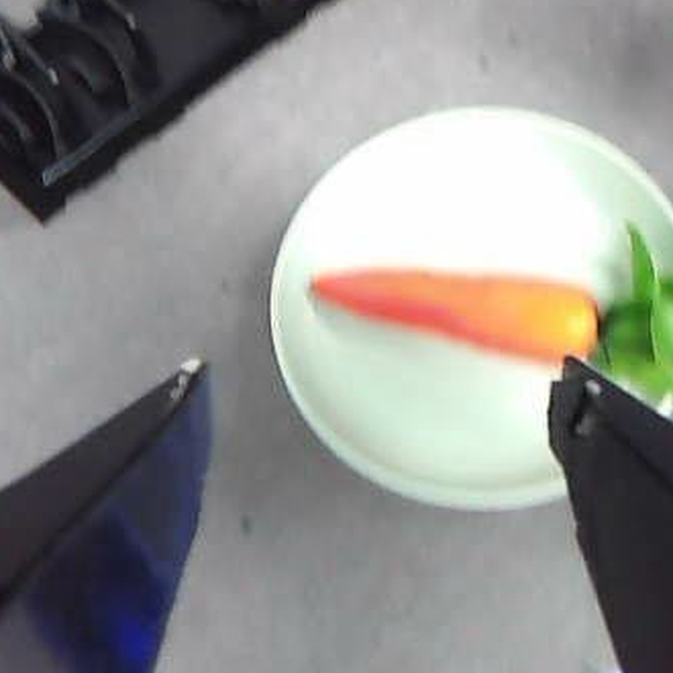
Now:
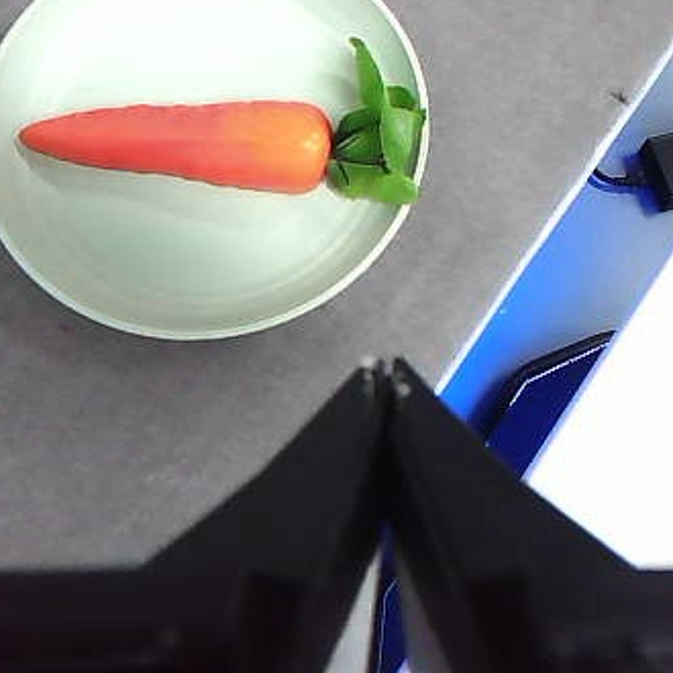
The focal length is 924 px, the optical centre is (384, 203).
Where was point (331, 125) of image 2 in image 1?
[599, 309]
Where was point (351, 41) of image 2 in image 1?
[626, 229]
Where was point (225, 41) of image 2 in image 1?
[501, 215]
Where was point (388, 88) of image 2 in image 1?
[660, 280]
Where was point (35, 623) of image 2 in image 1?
on the gripper
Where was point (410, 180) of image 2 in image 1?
out of view
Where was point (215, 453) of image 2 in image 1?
[451, 623]
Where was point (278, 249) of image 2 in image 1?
[533, 423]
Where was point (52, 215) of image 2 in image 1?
[327, 359]
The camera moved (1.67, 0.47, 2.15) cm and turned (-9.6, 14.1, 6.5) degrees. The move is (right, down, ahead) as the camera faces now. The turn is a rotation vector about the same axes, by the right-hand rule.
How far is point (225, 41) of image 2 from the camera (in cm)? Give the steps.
Same point in image 1: (501, 215)
Lens distortion: small
With the camera's turn undone = (501, 215) rotated by (9.6, -14.1, -6.5) degrees = (264, 58)
Parallax in x = 264 - 225 = 39 px
Pixels from centre = 264 - 384 = -120 px
Depth = (focal length * move right - pixels from centre * move ahead) / parallax = (924 * 1.67 - (-120) * 2.15) / 39 = (1543.08 - (-258)) / 39 = 1801.08 / 39 = 46.2 cm
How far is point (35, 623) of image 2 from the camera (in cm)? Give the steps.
Same point in image 1: it moves with the camera, so can't triangulate
Depth by eye ≈ 5.3 cm
